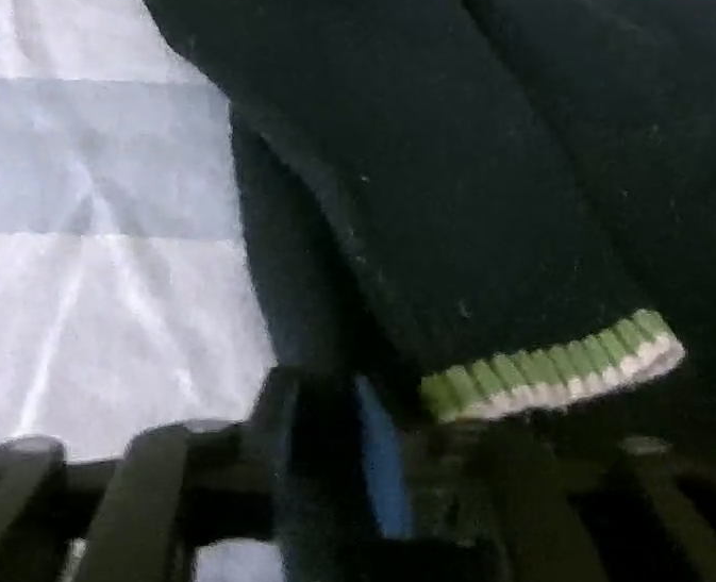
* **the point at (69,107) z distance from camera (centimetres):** 21.1
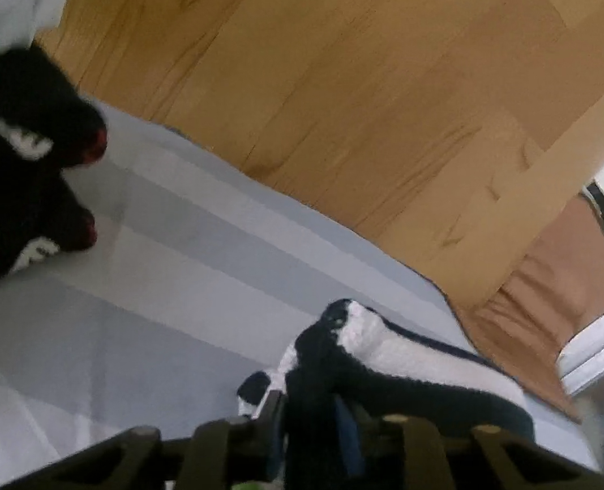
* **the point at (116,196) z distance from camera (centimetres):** 25.0
